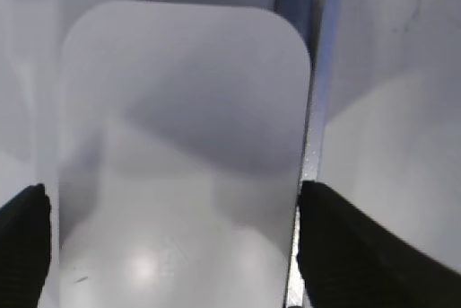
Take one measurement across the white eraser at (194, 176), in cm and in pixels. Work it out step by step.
Real size ≈ 6.0 cm
Edge pixels: (61, 175), (298, 177)
Apparent size = √((298 − 61)² + (177 − 175)²) = 237 px
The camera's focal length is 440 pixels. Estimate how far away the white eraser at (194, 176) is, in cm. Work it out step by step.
Depth = focal length × real size / apparent size = 440 × 6.0 / 237 = 11.1 cm
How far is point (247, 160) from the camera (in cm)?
11.0
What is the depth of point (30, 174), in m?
0.15
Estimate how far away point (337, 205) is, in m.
0.10
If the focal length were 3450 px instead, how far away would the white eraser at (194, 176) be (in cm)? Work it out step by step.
Depth = focal length × real size / apparent size = 3450 × 6.0 / 237 = 87.3 cm
